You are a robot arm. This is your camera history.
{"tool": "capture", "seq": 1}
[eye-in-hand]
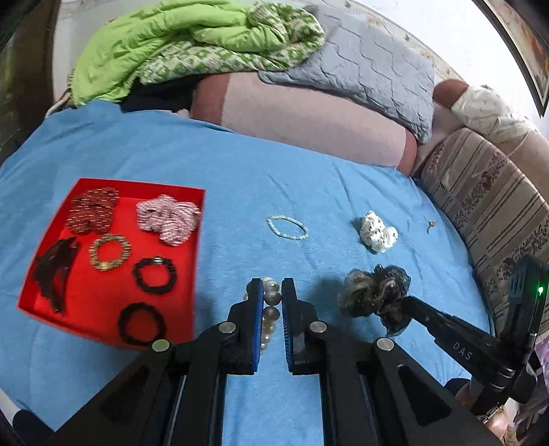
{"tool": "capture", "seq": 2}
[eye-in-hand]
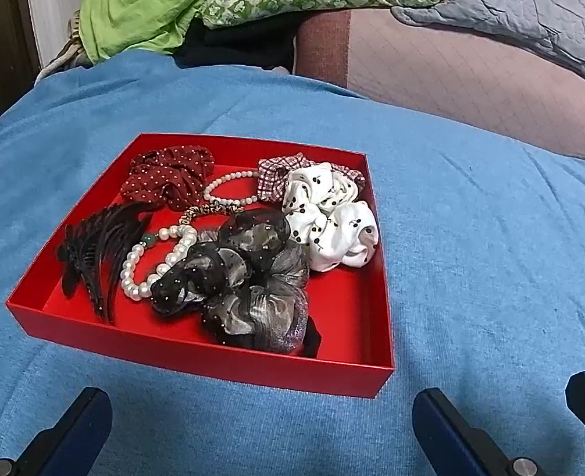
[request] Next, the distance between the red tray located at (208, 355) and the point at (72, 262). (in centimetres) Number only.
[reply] 11.0
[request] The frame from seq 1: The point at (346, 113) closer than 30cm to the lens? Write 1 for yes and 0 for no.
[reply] 0
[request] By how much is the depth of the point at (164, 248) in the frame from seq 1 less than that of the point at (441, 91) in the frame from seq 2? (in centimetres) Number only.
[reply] 33.0
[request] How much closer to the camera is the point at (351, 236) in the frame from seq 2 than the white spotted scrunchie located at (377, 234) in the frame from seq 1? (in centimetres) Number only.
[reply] 13.5
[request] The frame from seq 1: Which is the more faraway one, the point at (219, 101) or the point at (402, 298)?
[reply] point at (219, 101)
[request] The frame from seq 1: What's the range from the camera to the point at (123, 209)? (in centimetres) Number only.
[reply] 27.9
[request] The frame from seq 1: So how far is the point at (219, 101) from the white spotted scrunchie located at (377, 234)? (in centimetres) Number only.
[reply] 52.7
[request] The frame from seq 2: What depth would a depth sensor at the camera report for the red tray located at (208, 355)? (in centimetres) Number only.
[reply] 17.5
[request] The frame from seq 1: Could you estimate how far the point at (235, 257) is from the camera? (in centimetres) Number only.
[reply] 29.3
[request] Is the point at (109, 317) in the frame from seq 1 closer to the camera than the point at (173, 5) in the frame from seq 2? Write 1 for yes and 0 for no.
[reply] 1
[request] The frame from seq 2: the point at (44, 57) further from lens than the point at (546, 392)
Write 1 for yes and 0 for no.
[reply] 1
